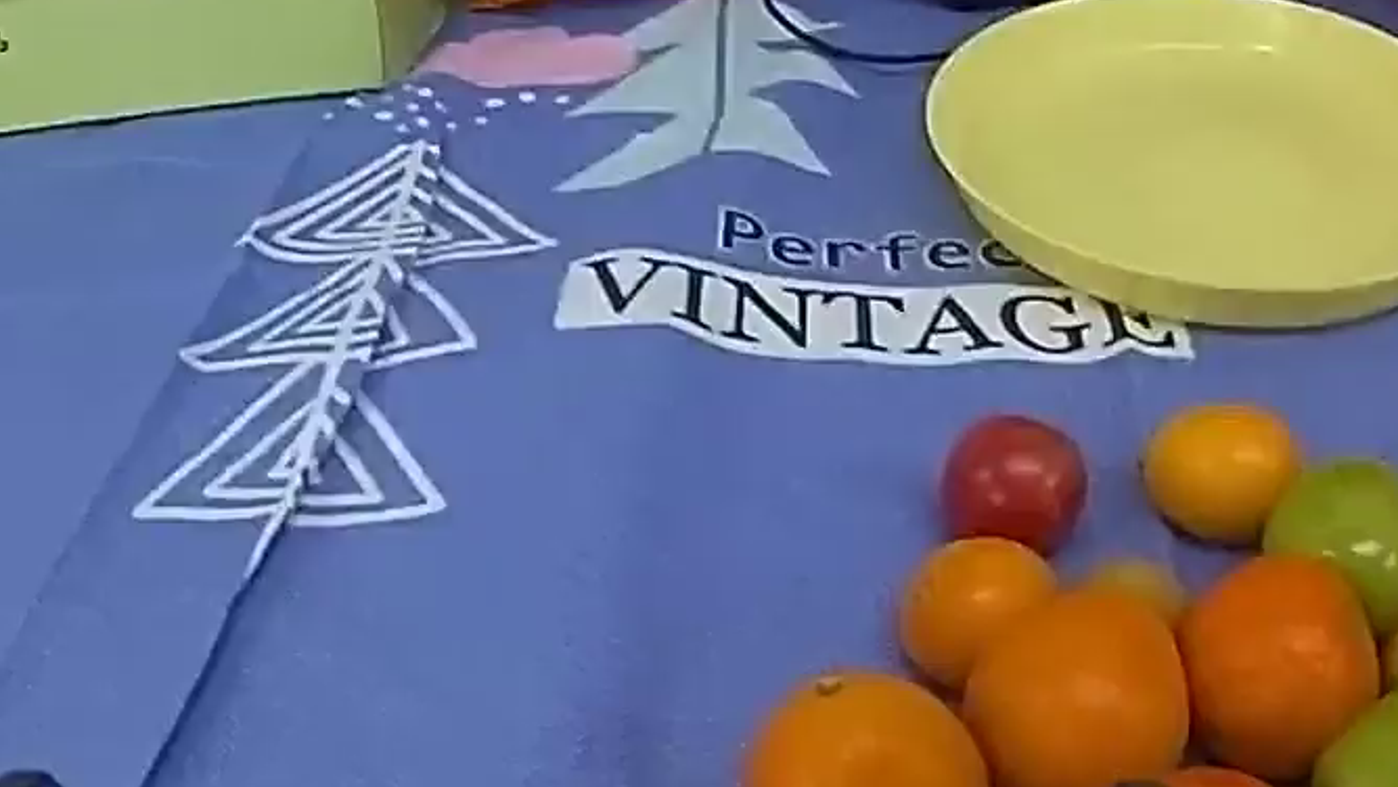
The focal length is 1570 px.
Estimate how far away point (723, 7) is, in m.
0.66
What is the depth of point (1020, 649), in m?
0.30
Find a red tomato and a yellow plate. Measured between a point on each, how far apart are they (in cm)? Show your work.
Red tomato: at (1013, 474), depth ≈ 36.1 cm
Yellow plate: at (1187, 151), depth ≈ 52.5 cm
Offset across the image ≈ 15.7 cm
Depth offset = 52.5 - 36.1 = 16.4 cm
Distance = √(offset across the image² + depth offset²) = √(15.7² + 16.4²) = 22.7 cm
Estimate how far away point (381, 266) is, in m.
0.52
